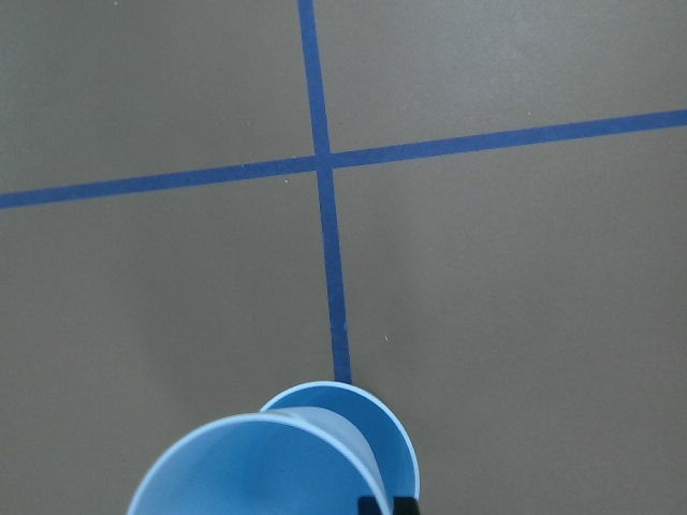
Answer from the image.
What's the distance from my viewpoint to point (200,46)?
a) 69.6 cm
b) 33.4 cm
b) 33.4 cm
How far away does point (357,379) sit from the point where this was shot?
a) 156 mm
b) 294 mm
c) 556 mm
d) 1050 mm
b) 294 mm
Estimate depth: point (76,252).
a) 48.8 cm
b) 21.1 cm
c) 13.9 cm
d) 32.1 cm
d) 32.1 cm
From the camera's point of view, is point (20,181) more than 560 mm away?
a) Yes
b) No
b) No
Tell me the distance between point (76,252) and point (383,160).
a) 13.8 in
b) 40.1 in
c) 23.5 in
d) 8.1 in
d) 8.1 in
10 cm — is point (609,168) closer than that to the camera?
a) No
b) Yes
a) No
